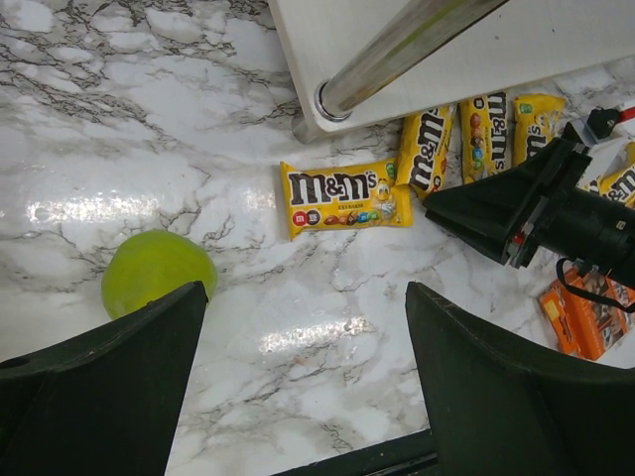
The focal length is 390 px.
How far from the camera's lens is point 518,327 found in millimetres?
430

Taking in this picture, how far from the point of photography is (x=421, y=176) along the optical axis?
349mm

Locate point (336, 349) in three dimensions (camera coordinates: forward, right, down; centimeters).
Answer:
(34.7, 1.5, 9.5)

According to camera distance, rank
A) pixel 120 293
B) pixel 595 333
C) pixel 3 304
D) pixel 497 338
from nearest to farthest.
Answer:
1. pixel 497 338
2. pixel 120 293
3. pixel 3 304
4. pixel 595 333

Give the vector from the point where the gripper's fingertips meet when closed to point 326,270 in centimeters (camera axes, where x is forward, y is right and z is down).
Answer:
(19.4, 1.2, 0.5)

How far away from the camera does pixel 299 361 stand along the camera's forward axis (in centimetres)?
33.3

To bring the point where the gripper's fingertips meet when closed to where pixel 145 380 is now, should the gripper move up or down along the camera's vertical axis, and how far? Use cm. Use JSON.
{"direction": "down", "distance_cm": 1.7}

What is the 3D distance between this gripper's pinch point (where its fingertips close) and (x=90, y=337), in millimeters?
75

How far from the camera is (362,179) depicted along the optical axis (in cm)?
33.4

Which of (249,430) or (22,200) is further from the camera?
(249,430)

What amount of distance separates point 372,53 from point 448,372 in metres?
0.17

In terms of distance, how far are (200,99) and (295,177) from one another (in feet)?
0.31

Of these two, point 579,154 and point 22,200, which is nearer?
point 22,200

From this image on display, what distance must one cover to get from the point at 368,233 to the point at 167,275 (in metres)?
0.19

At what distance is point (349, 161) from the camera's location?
35.3 centimetres

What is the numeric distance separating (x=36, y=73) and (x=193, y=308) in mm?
239

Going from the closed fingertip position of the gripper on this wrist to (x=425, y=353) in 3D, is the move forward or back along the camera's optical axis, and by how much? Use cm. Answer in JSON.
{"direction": "back", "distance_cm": 2.5}

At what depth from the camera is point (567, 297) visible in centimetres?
43.6

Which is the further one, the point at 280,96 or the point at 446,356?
the point at 280,96

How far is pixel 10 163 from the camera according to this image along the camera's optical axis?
25.7 centimetres

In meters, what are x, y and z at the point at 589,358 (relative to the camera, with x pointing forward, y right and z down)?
(0.446, 0.313, 0.134)

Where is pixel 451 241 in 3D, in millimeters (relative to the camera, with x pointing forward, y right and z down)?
(396, 135, -1)

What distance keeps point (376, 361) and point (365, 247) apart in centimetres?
10.7

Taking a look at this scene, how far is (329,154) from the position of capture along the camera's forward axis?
346mm

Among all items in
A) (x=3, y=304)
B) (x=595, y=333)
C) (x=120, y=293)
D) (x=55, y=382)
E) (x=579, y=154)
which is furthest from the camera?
(x=595, y=333)

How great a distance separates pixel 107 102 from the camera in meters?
0.28

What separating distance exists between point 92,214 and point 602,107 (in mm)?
586
